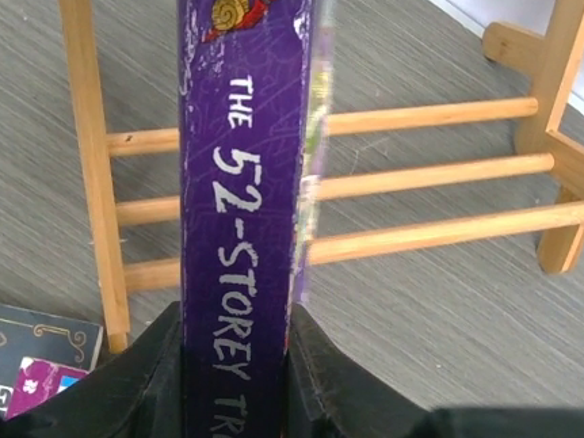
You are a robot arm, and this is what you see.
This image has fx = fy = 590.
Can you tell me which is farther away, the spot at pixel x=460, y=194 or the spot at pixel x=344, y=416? the spot at pixel x=460, y=194
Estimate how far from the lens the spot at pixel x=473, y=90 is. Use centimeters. 51.2 centimetres
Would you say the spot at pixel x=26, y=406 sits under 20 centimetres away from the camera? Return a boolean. false
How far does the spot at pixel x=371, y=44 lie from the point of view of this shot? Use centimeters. 49.5 centimetres
